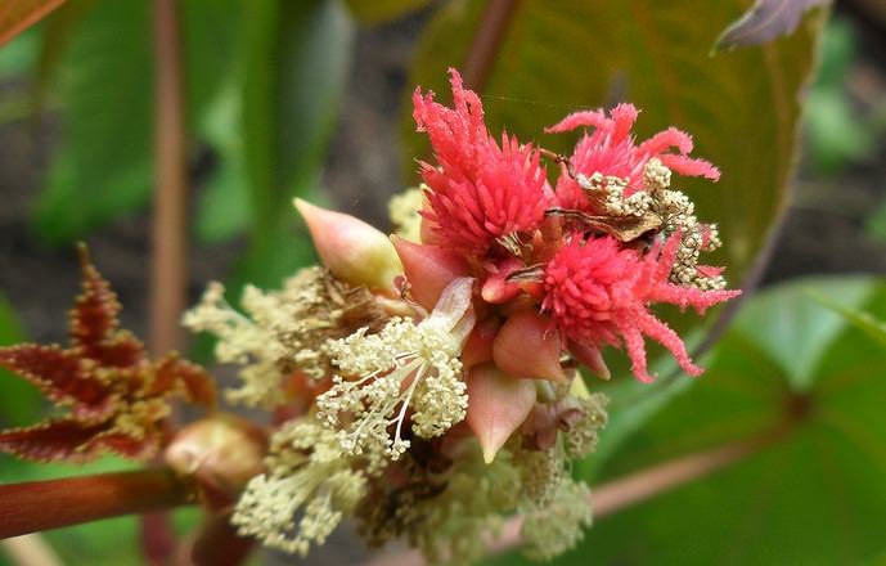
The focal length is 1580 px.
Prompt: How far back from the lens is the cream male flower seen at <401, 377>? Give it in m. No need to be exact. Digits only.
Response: 0.14

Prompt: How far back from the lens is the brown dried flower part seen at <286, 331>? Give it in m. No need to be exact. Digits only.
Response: 0.16

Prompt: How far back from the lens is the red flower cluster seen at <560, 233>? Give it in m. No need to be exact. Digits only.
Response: 0.15

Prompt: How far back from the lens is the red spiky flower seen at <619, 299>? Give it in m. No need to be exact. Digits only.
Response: 0.14

